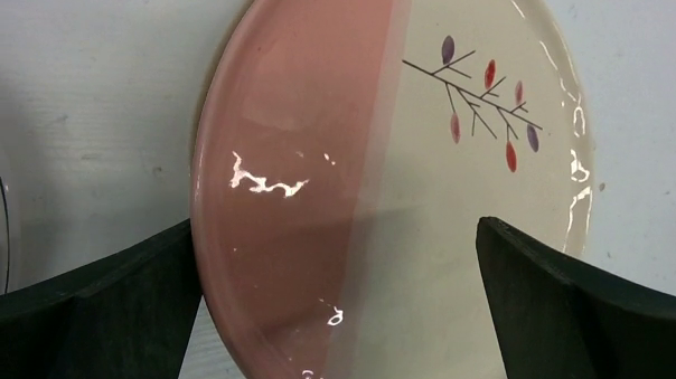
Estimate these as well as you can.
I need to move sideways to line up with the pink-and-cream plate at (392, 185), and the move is 1.8 cm right.
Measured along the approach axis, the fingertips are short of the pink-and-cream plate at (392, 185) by 2.7 cm.
